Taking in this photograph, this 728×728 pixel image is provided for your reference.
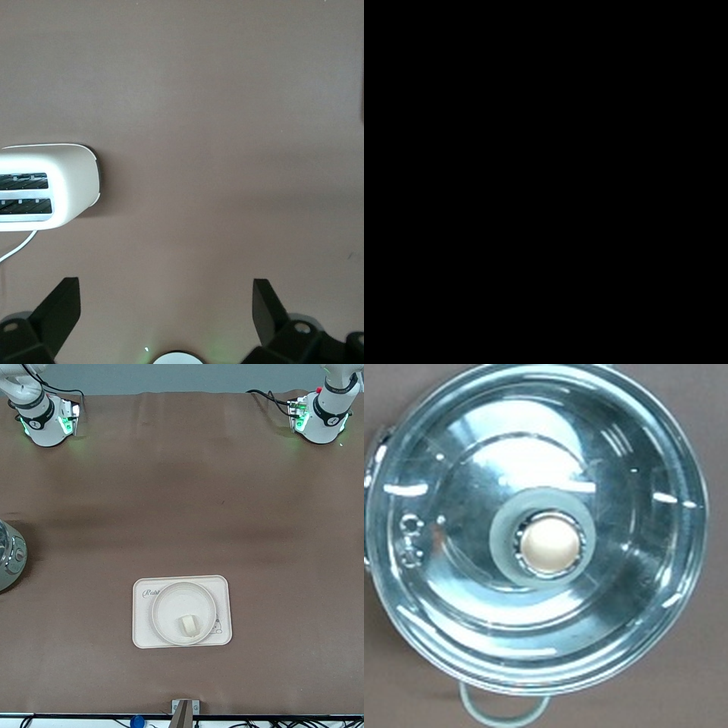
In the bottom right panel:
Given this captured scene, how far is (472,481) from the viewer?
57.3 centimetres

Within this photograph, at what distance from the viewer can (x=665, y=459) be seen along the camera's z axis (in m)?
0.52

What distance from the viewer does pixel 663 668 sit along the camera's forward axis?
67.5cm

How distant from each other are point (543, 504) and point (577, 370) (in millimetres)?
102

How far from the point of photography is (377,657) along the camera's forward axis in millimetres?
628

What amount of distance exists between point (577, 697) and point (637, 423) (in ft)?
0.92

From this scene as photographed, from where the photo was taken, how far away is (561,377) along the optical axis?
489 mm

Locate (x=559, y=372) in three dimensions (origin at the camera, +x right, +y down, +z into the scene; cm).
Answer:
(0.8, -11.8, 48.7)

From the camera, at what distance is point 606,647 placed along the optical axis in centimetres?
53.7

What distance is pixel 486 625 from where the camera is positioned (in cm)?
56.8

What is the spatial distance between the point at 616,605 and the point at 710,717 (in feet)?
0.68

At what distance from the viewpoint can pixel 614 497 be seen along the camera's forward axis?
1.873 ft

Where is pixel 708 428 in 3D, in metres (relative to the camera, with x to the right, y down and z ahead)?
(0.140, -0.103, 0.642)

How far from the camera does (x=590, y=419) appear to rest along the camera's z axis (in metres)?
0.54

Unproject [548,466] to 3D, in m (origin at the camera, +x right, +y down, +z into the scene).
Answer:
(0.000, -0.064, 0.582)
